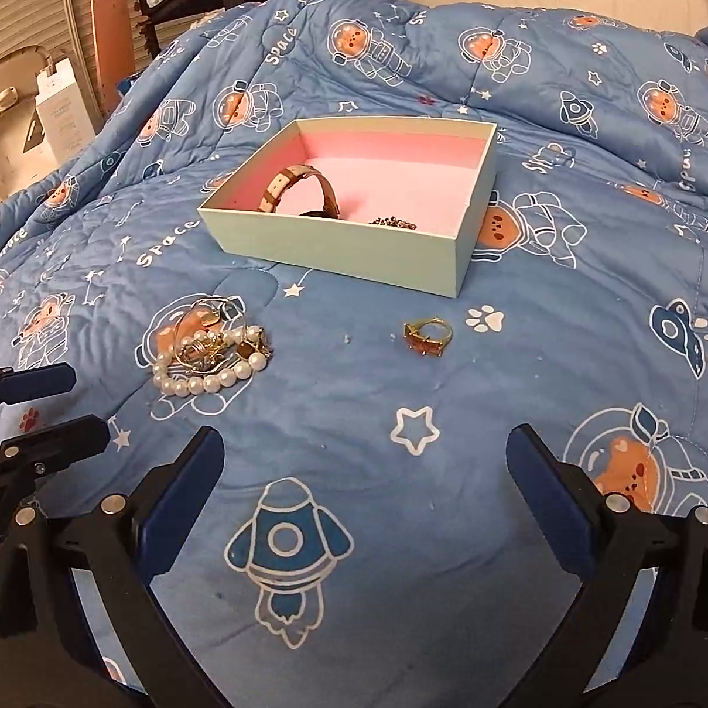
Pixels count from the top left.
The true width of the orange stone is 2.5 cm.
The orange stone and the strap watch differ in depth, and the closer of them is the orange stone.
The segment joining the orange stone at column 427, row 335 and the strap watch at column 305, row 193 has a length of 19.9 cm.
